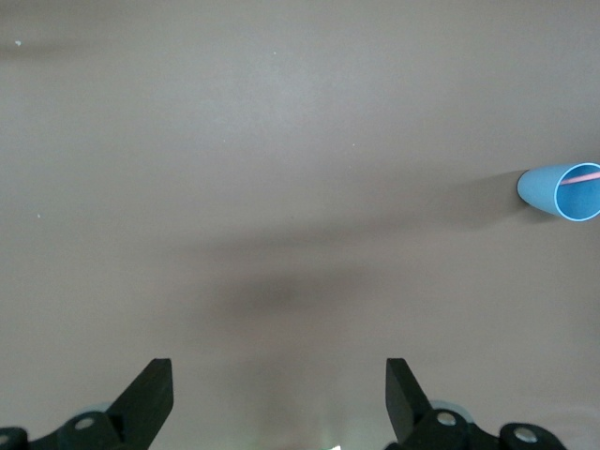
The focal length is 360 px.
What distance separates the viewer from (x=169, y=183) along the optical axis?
54.9cm

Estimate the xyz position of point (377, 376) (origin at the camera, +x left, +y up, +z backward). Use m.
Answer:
(-0.130, -0.258, -0.633)

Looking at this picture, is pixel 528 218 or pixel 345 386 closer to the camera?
pixel 528 218

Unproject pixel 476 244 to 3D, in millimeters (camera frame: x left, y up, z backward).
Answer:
(-283, -25, -589)

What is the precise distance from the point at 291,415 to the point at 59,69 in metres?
0.659

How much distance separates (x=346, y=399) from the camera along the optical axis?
64.3 centimetres

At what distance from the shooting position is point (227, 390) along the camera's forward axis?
628mm

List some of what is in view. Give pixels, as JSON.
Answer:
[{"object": "cup", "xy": [561, 191]}]

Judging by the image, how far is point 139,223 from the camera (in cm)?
56.1

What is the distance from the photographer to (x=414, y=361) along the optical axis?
0.629 meters

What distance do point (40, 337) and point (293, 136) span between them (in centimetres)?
53.0

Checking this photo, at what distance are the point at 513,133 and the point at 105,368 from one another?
76.3 centimetres

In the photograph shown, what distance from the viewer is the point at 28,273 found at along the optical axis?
571mm

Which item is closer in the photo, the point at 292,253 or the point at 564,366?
the point at 292,253

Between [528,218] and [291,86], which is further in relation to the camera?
[528,218]

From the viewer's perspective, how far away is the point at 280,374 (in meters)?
0.625

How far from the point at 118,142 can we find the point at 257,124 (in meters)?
0.206

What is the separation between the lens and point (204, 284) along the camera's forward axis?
1.920 feet
